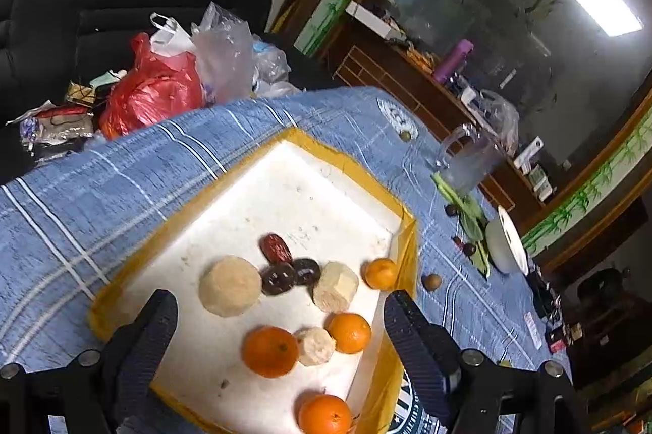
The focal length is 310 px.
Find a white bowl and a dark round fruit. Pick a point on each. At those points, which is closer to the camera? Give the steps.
White bowl: pixel (505, 248), depth ≈ 45.4 cm
Dark round fruit: pixel (278, 277), depth ≈ 22.5 cm
Depths: 22.5 < 45.4
Answer: dark round fruit
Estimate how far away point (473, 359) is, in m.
0.067
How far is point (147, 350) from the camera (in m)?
0.080
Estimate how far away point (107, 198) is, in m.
0.199
